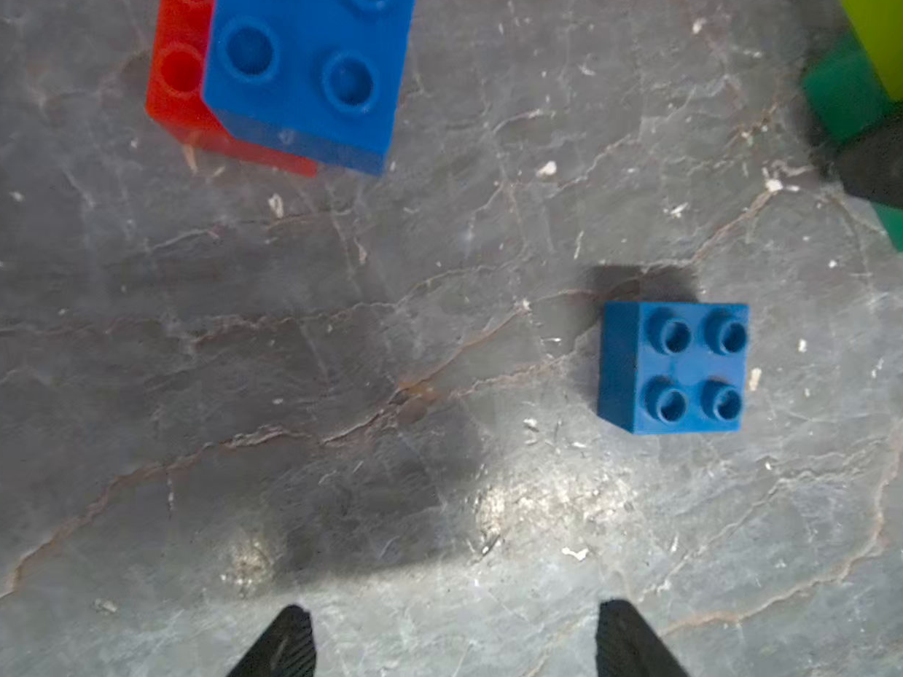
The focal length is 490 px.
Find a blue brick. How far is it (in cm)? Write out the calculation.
Pixel: (675, 368)
Edge pixels: (600, 366), (745, 372)
Apparent size = √((745 − 600)² + (372 − 366)²) = 145 px
Physical size ≈ 3.7 cm
Depth = focal length × physical size ÷ apparent size = 490 × 3.7 ÷ 145 = 12.5 cm
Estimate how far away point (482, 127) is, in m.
0.13
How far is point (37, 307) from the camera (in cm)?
11.2
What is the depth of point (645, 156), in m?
0.14
